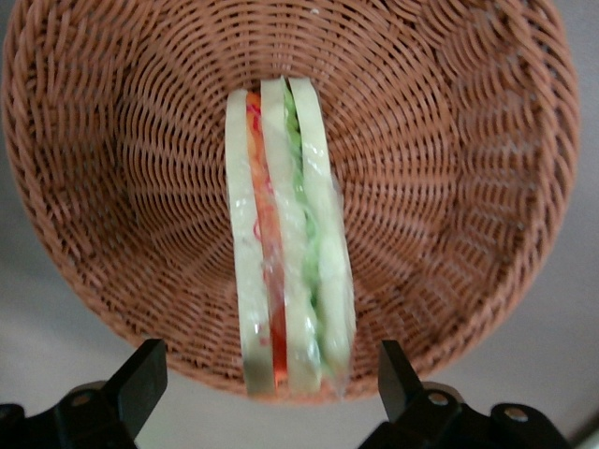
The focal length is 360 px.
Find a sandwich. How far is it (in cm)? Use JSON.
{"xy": [294, 284], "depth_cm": 14.8}
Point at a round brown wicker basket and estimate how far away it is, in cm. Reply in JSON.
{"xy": [447, 95], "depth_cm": 20.1}
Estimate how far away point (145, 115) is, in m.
0.224
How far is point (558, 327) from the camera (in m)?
0.259
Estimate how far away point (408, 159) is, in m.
0.213
